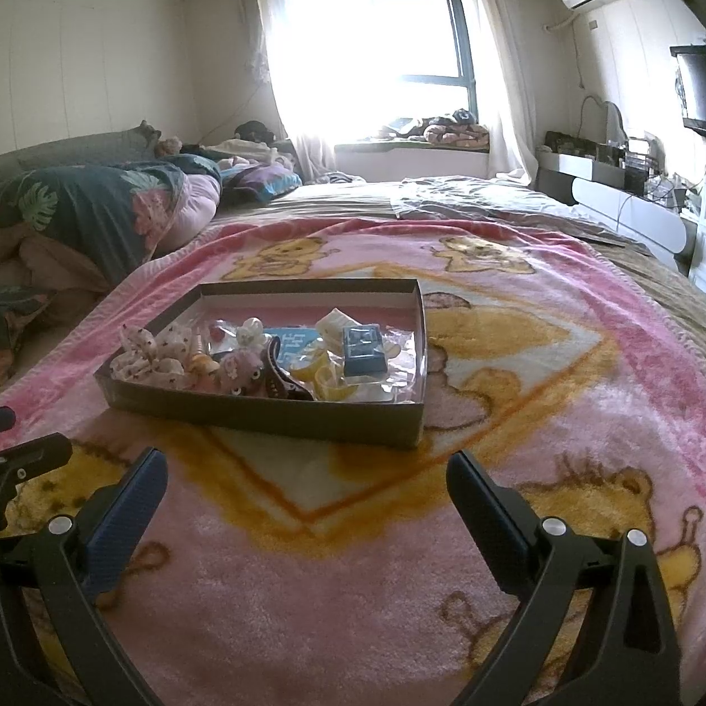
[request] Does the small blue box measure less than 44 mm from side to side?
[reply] yes
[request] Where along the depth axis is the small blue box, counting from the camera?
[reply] about 245 mm
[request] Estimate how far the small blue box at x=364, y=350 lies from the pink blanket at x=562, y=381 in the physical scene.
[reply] about 202 mm
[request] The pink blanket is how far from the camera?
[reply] about 259 mm
